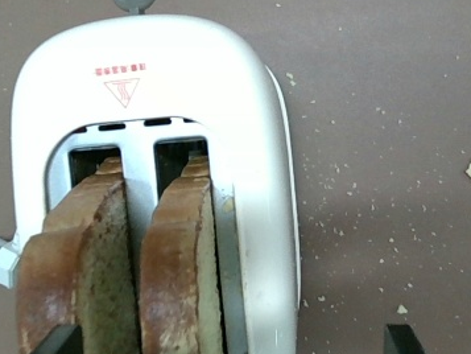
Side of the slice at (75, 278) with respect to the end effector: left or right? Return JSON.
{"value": "left"}
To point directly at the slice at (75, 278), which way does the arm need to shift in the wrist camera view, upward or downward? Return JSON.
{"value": "up"}
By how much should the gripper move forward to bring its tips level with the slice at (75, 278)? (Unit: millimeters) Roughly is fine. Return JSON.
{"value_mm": 12}
